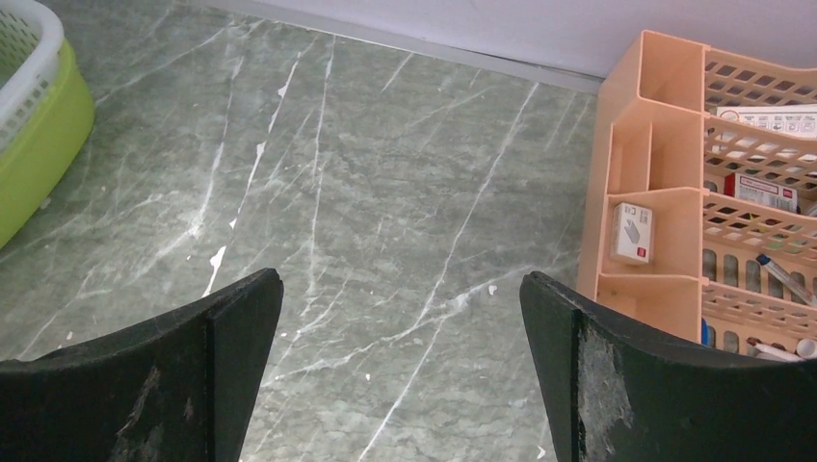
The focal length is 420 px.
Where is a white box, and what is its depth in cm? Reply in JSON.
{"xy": [631, 243], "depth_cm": 38.4}
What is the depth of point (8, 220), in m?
0.36
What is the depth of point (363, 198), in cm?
42.3
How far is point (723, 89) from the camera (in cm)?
44.9
